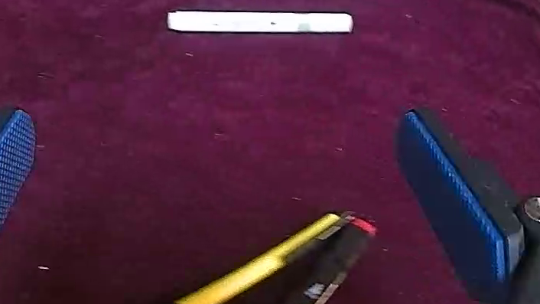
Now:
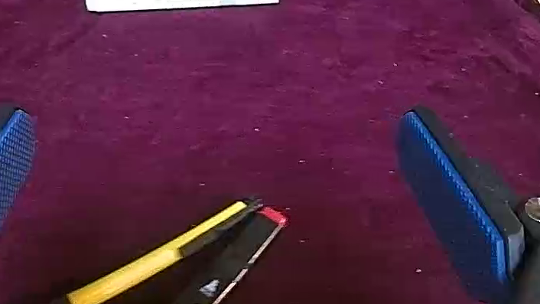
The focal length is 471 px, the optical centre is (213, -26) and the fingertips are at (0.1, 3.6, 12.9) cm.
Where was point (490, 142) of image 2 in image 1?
out of view
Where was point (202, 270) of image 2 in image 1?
[305, 276]
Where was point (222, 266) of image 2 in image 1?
[324, 271]
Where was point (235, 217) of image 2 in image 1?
[332, 228]
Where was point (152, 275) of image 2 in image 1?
[258, 281]
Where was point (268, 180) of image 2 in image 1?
[351, 195]
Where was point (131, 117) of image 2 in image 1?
[220, 133]
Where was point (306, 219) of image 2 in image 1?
[388, 230]
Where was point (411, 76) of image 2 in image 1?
[469, 105]
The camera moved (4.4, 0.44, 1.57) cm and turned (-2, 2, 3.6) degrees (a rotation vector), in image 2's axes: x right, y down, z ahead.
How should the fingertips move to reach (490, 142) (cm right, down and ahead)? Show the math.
In image 1: out of view, so can't triangulate
Depth by eye ≈ 21.1 cm
Right of the camera ≈ 15.0 cm
Down from the camera ≈ 9.1 cm
From the fingertips = (right, down, depth) − fingertips = (15.0, 9.1, 21.1) − (0.1, 3.6, 12.9) = (14.9, 5.5, 8.2) cm
If I closed now, would that point be between the fingertips? no
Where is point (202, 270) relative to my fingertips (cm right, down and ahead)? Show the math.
In image 1: (305, 276)
Lens distortion: too large to triangulate
Depth by eye ≈ 15.1 cm
Right of the camera ≈ -0.4 cm
Down from the camera ≈ 11.1 cm
From the fingertips = (right, down, depth) − fingertips = (-0.4, 11.1, 15.1) − (0.1, 3.6, 12.9) = (-0.5, 7.5, 2.2) cm
If I closed now, would that point be between the fingertips? no
